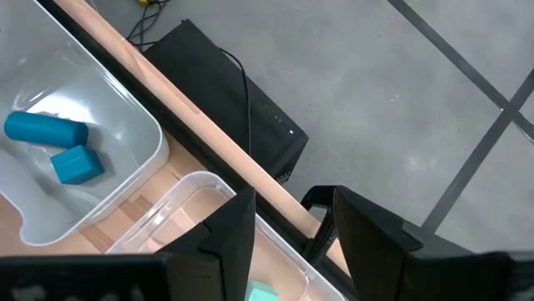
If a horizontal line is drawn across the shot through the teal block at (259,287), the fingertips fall above it.
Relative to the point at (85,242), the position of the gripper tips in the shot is higher.
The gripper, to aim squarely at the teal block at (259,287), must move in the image down.
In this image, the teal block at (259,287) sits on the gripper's left.
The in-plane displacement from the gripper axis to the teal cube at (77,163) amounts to 20.8 centimeters left and 5.0 centimeters down.
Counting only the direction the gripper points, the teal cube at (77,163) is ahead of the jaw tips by 15.2 centimeters.
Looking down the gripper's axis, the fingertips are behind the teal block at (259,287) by 12.5 centimeters.
